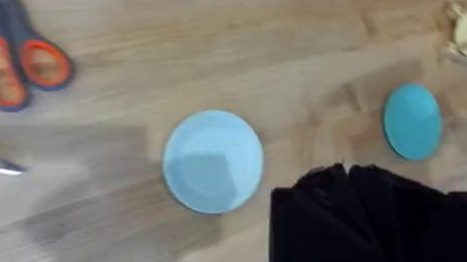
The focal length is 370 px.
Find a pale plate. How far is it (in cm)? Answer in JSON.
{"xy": [212, 160], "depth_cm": 41.2}
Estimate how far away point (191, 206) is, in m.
0.398
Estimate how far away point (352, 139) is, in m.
0.507
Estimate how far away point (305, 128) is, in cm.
47.4
